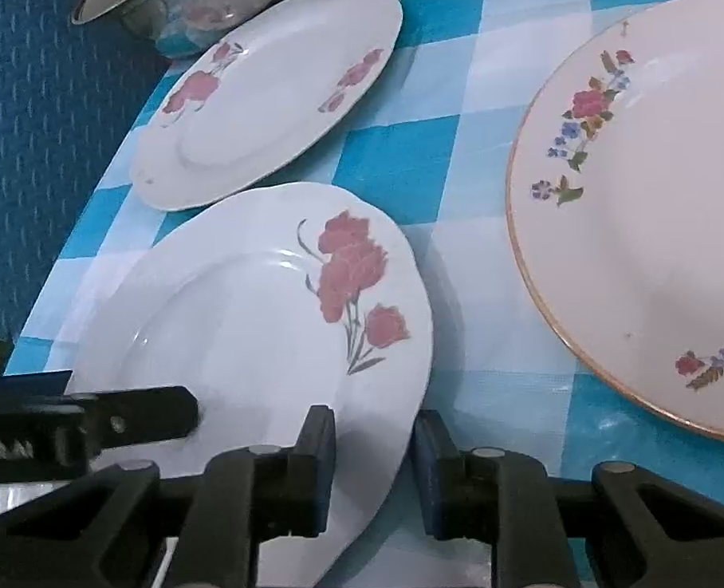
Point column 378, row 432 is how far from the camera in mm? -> 149
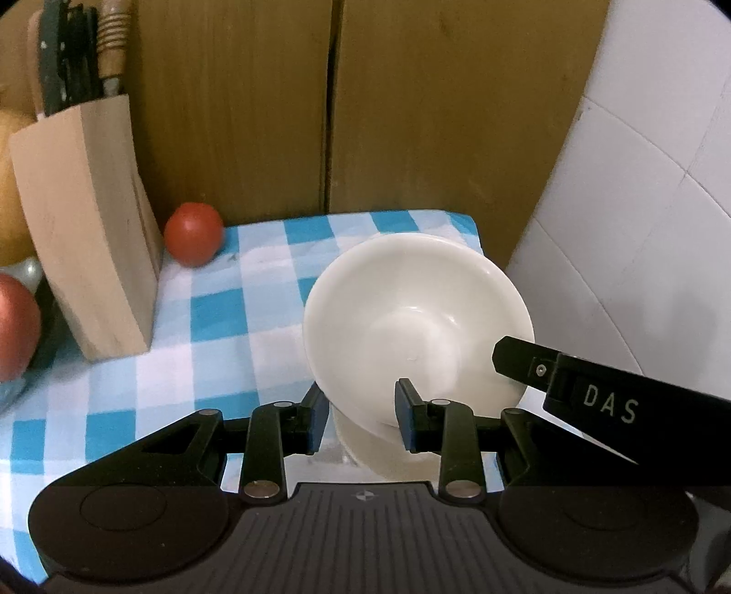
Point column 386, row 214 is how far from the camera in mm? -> 426
